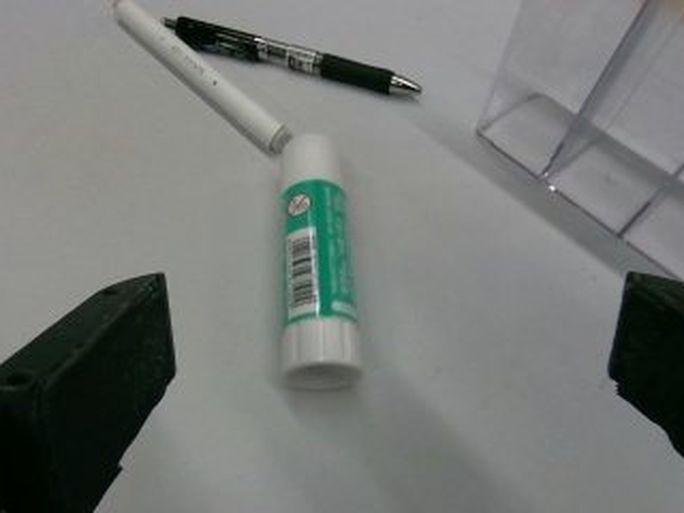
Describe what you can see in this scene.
A green and white glue stick lies on a pale tabletop between two dark gripper fingers. Behind it are a white pen and a black pen with a clear barrel section. A clear plastic container with dividers stands at the upper right.

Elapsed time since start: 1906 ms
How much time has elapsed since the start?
1906 ms have elapsed since the start.

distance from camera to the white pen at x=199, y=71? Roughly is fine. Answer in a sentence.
It's roughly 23 cm from the lens.

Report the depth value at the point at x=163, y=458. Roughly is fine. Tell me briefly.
14 cm or so.

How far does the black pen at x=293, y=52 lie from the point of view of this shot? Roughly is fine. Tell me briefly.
Approximately 24 cm.

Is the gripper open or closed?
It is open.

